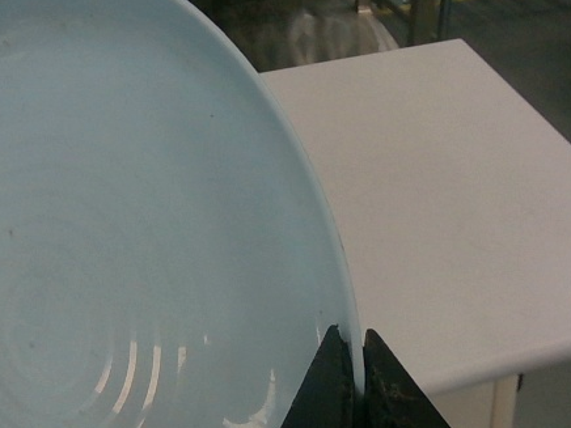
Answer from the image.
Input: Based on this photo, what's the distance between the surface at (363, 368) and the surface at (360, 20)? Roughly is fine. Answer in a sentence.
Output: A straight line from the surface at (363, 368) to the surface at (360, 20) would be 141 centimeters long.
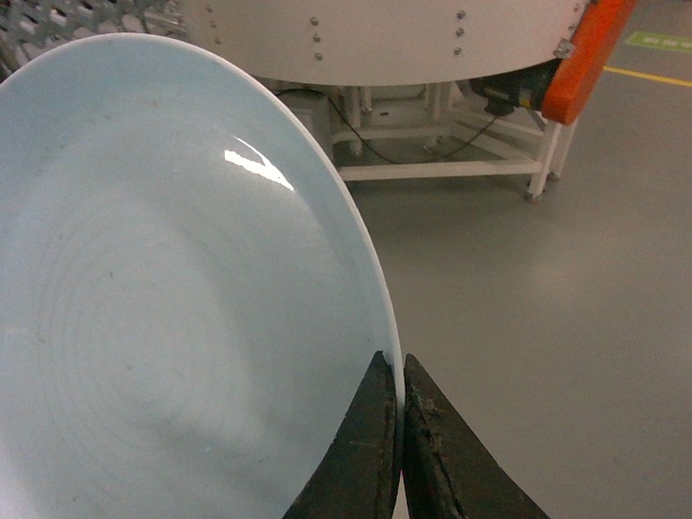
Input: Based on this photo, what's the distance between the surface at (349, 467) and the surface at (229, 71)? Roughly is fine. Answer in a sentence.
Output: A straight line from the surface at (349, 467) to the surface at (229, 71) would be 9 centimeters long.
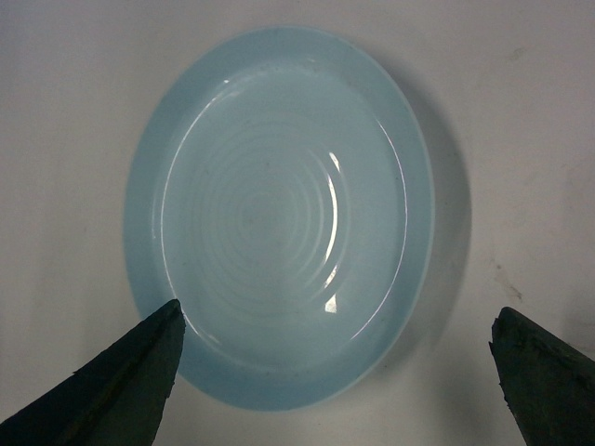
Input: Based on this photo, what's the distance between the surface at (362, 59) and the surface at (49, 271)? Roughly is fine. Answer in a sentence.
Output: A straight line from the surface at (362, 59) to the surface at (49, 271) would be 29 centimeters long.
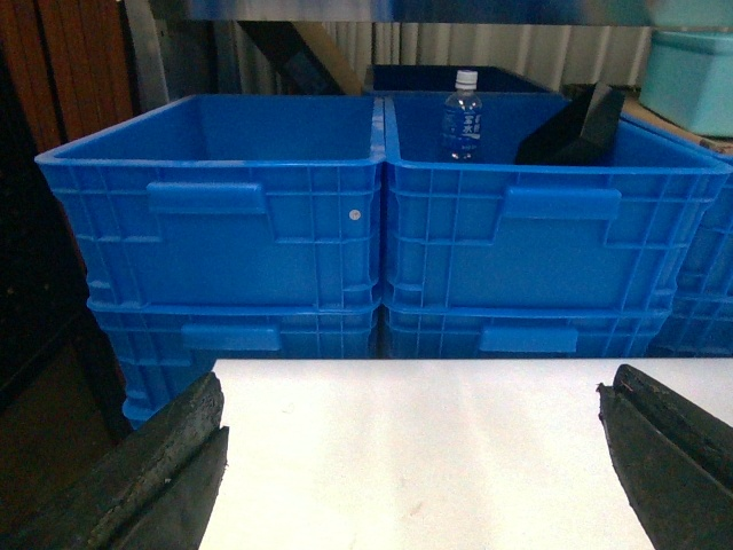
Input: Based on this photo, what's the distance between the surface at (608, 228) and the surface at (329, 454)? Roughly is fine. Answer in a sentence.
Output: A straight line from the surface at (608, 228) to the surface at (329, 454) would be 33 centimeters long.
